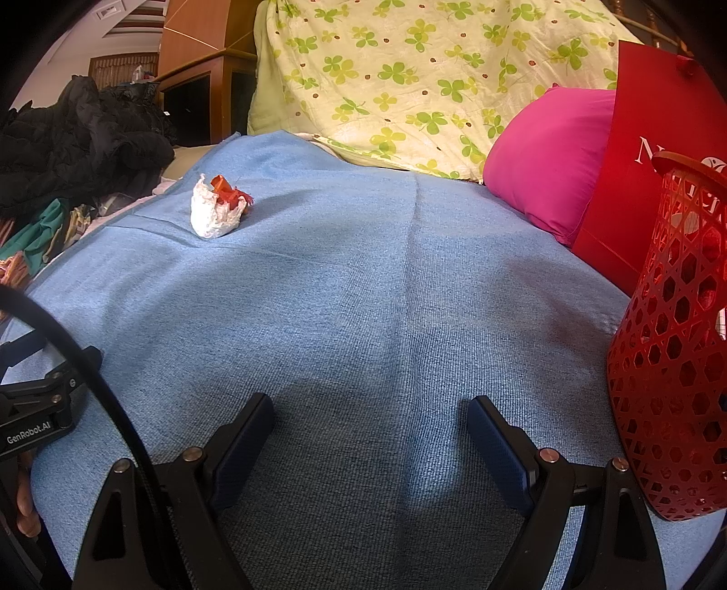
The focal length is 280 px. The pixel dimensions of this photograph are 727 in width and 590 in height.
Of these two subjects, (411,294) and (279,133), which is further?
(279,133)

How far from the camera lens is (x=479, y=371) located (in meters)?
0.126

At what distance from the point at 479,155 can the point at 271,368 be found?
0.838m

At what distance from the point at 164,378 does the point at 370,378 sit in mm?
104

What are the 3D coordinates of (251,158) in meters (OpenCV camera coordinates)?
(-0.253, -0.353, 0.493)

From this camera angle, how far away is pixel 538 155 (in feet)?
1.033

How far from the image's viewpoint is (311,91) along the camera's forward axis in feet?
2.074

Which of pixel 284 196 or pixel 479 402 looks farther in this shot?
pixel 284 196

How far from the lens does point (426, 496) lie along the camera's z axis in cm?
8.2

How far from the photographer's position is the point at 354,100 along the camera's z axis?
68.3cm

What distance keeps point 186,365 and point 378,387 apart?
0.316ft

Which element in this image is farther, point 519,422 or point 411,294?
point 411,294

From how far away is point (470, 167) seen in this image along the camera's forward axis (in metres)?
0.676

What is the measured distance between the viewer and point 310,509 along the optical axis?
0.251ft

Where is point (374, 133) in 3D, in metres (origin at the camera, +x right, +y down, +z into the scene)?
(0.020, -0.536, 0.670)

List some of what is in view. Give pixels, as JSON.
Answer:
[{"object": "red mesh basket", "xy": [673, 363]}]

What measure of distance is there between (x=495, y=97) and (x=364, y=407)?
36.62 inches

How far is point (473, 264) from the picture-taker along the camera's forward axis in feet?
0.683
